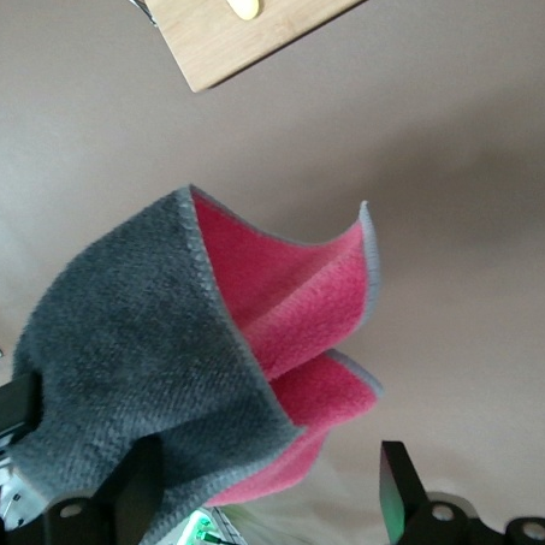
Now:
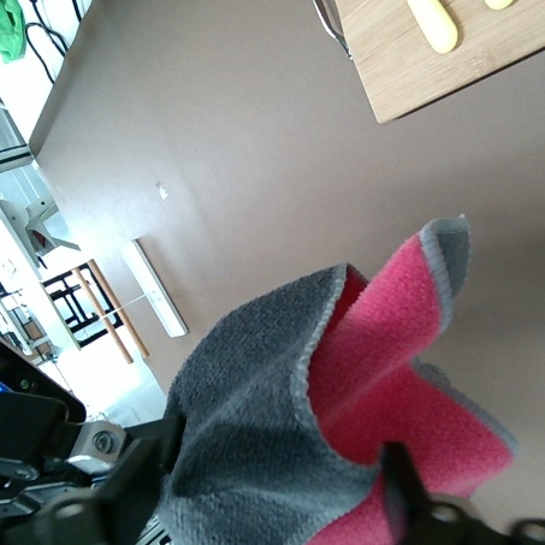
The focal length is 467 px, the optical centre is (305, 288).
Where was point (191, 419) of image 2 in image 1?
[50, 370]
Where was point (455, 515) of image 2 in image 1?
on the gripper
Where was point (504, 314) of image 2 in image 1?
hidden
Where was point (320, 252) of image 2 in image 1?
hidden
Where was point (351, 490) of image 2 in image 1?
moved
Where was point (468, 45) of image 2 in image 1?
[269, 12]
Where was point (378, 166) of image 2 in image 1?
[198, 137]
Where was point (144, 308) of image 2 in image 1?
out of view
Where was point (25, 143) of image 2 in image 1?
out of view
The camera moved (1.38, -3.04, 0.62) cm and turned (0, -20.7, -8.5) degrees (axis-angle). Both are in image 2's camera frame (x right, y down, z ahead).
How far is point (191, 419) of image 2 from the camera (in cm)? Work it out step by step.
Same point in image 1: (50, 370)
Lens distortion: small
Without the rotation = (50, 370) rotated by (0, 20.7, 8.5) degrees = (232, 338)
Disparity in y = 338 − 419 = -81 px
Pixels from centre = 338 − 288 = 50 px
Depth = (focal length × move down − pixels from centre × move ahead) / disparity = (467 × (-3.04) − 50 × 0.62) / (-81) = (-1419.68 − 31) / (-81) = -1450.68 / (-81) = 17.9 cm
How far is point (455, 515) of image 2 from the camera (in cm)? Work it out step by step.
Same point in image 1: it moves with the camera, so can't triangulate
Estimated depth ≈ 10.7 cm
